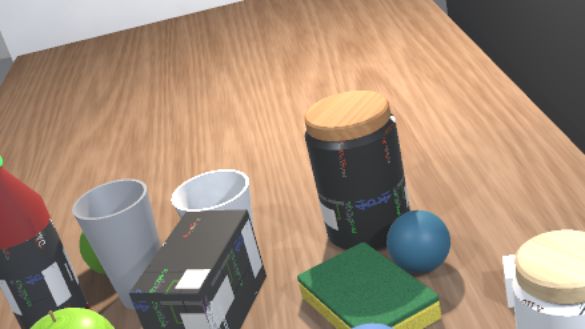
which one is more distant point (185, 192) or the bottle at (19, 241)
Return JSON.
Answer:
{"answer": "point (185, 192)"}
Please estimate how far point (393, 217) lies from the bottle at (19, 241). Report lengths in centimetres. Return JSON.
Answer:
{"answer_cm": 33.6}
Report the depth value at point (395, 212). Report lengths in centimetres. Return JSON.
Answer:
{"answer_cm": 75.4}
